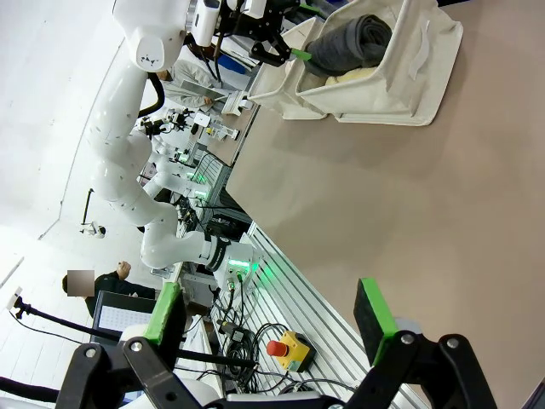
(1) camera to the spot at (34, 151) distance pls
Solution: It's 397.4cm away.
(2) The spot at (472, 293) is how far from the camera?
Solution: It's 28.6cm away.
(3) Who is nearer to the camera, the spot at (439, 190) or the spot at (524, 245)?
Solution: It looks like the spot at (524, 245) is nearer.
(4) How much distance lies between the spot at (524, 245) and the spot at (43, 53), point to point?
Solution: approx 602.1cm
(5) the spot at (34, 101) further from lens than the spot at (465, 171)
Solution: yes
